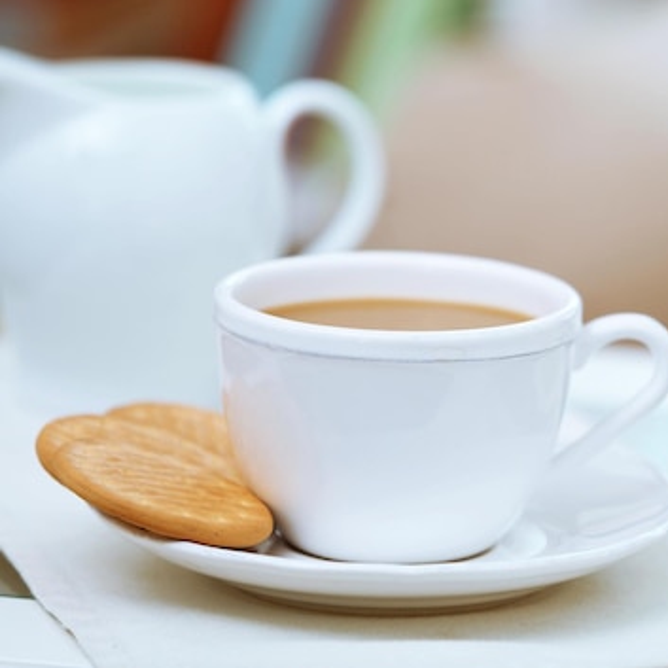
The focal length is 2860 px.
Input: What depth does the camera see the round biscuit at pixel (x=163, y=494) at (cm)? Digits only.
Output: 71.0
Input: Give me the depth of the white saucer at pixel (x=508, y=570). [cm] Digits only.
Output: 69.4
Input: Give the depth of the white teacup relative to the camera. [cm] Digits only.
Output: 70.4
